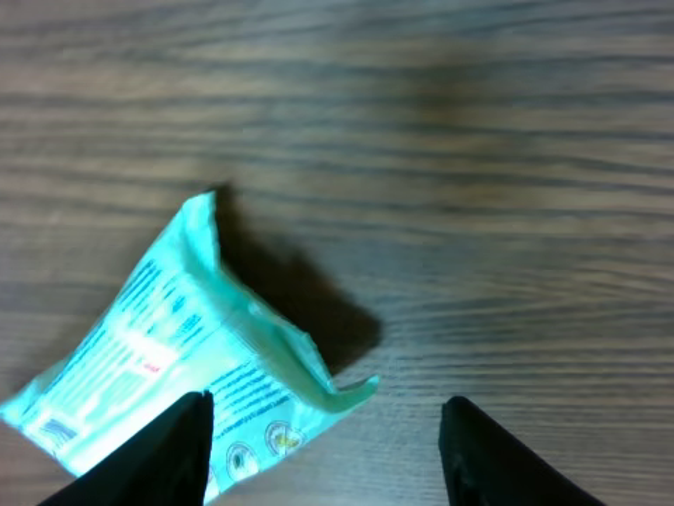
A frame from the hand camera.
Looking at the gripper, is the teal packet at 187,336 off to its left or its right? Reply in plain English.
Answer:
To reach the teal packet at 187,336, the hand has to go left.
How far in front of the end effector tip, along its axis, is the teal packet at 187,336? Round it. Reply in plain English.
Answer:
The forward distance from the fingertips along the gripper's pointing direction to the teal packet at 187,336 is 3 cm.
